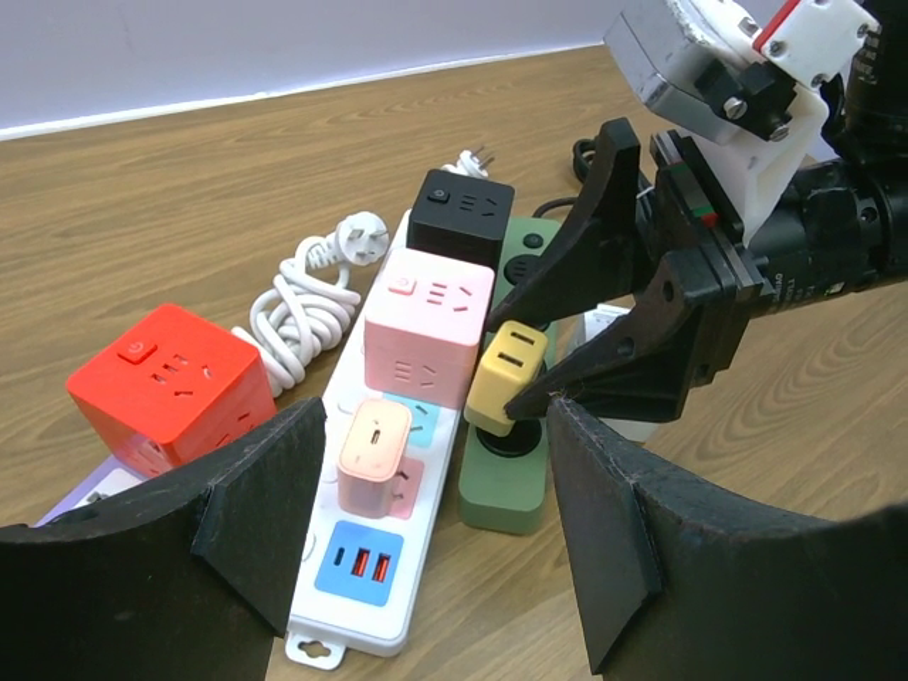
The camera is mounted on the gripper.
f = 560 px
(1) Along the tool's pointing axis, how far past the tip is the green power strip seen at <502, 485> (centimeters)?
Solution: 4.6 centimeters
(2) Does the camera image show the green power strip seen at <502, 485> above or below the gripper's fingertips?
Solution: Below
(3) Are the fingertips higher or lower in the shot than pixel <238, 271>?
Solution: Lower
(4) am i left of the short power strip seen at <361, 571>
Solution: No
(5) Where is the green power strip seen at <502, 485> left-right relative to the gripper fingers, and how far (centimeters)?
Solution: 3.0 centimeters to the right
